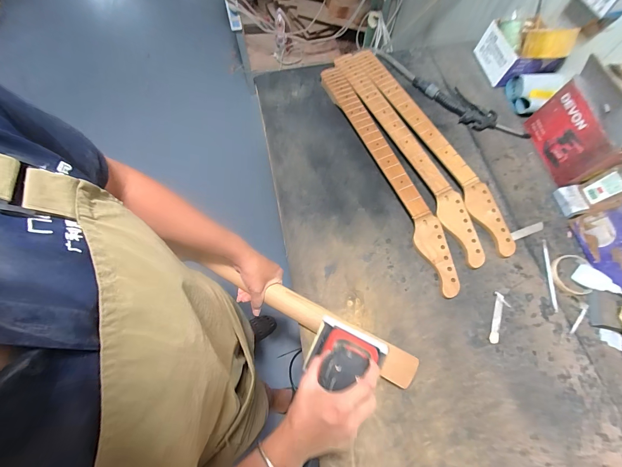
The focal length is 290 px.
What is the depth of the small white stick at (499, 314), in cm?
59.4
